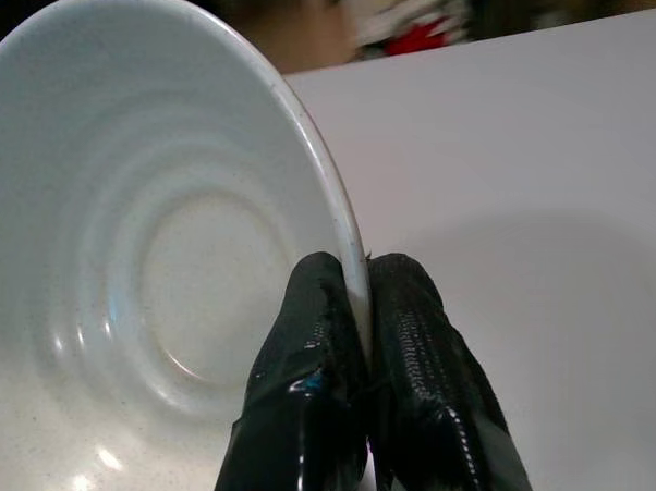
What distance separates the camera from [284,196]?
0.119 m

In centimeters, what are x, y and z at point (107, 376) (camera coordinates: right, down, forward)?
(-8.0, 4.8, 15.9)

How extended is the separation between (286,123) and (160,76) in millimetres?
57

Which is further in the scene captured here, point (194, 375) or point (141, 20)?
point (194, 375)

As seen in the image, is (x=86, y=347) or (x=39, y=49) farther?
(x=86, y=347)

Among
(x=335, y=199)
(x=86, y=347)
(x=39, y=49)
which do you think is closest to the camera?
(x=335, y=199)

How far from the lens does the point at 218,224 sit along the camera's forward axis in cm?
14.0

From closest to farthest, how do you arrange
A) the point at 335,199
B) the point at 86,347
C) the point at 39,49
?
1. the point at 335,199
2. the point at 39,49
3. the point at 86,347

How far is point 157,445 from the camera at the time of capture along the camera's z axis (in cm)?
15.1

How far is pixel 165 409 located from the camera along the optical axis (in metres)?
0.153

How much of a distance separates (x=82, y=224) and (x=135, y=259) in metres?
0.023

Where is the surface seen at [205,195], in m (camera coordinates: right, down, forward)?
(-0.039, -0.016, 0.140)

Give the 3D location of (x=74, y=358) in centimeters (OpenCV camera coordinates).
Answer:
(-9.3, 4.2, 16.0)

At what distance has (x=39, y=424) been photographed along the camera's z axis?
15.4 centimetres

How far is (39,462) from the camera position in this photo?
0.149 metres

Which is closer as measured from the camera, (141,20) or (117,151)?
(141,20)

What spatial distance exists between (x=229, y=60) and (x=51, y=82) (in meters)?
0.067

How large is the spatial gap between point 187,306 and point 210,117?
0.064m

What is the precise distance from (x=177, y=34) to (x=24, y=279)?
0.362 ft

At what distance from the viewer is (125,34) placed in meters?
0.109

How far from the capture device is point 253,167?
0.408ft

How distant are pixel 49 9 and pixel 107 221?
2.73 inches

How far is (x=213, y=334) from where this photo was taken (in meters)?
0.146
